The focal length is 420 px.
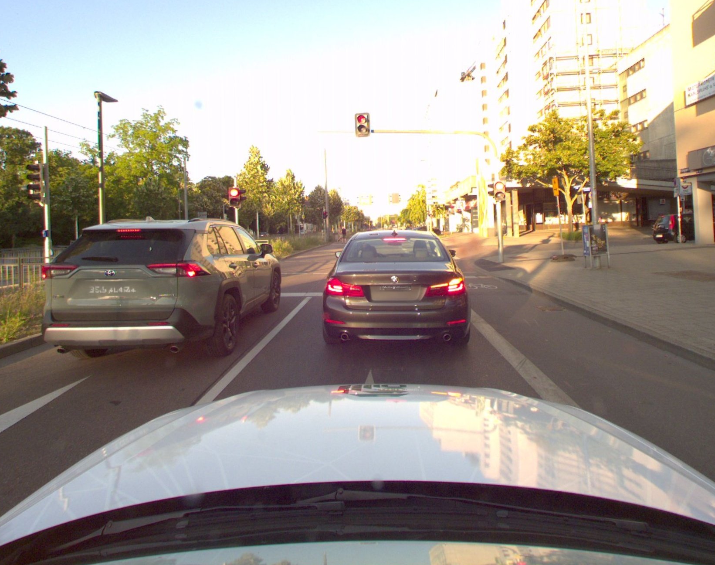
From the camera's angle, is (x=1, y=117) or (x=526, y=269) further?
(x=526, y=269)

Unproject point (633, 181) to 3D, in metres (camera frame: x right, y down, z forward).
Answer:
(23.44, -8.52, 34.61)

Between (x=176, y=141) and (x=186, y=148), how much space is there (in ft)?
5.48

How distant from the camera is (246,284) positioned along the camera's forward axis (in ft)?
19.7

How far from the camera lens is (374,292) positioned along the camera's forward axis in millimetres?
4738

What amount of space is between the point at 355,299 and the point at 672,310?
5093mm

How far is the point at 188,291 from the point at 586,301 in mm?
6639

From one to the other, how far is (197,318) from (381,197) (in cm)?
7108

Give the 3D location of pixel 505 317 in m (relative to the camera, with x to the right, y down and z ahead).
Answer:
(2.43, 0.54, 7.05)

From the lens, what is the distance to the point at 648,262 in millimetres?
12317

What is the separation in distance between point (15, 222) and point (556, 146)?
60.1m

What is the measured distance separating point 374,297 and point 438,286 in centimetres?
72

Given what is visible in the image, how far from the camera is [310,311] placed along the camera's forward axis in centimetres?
780

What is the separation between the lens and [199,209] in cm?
7204

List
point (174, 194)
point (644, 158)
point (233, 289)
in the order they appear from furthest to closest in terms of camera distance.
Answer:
point (174, 194) → point (644, 158) → point (233, 289)

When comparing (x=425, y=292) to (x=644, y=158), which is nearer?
(x=425, y=292)

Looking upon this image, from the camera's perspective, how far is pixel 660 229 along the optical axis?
21.1 m

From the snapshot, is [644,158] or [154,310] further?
[644,158]

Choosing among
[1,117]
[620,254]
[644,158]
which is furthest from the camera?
[644,158]

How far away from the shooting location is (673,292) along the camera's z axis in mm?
7693

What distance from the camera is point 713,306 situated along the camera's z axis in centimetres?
644

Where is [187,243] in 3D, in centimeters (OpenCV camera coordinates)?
(-185, -43, 462)

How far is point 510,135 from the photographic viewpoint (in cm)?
6435
